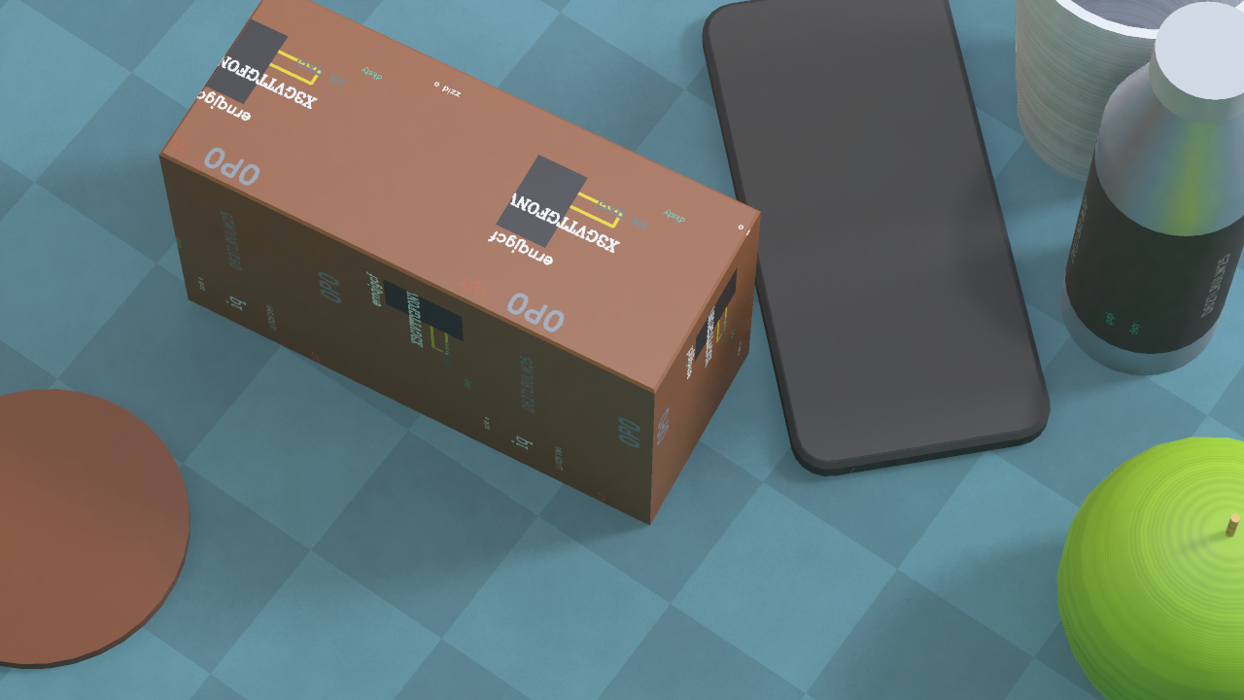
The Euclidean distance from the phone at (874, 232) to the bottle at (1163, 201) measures 5.0 inches.
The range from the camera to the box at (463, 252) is 42.6 inches.
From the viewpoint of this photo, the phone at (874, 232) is 46.4 inches away.
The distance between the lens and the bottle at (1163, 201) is 42.3 inches.
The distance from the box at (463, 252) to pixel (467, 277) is 0.3 inches.
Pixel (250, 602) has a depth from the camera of 44.7 inches.
